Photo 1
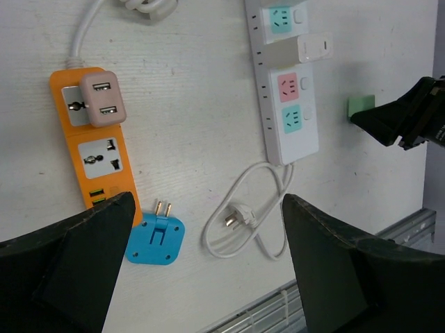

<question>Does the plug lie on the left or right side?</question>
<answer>Left</answer>
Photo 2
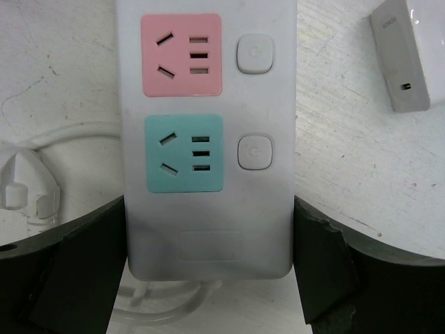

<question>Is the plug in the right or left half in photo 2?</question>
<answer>Right</answer>
